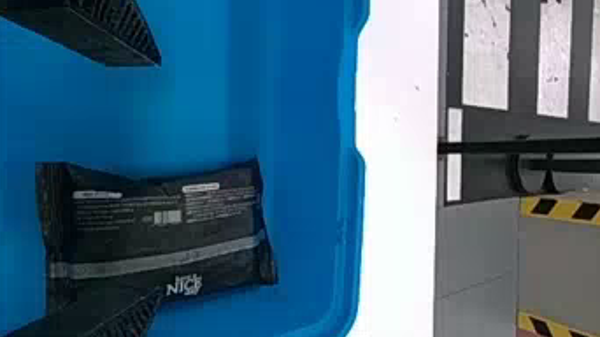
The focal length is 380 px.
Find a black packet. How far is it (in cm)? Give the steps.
Position in the image: (169, 232)
Endpoints: (44, 238), (262, 216)
Apparent span = √((262 − 44)² + (238 − 216)²) = 219 px
Physical span ≈ 12.5 cm
Depth = focal length × physical span ÷ apparent span = 380 × 12.5 ÷ 219 = 21.7 cm
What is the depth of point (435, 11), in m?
0.39
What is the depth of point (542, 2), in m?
2.10
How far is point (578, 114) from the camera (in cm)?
241.9
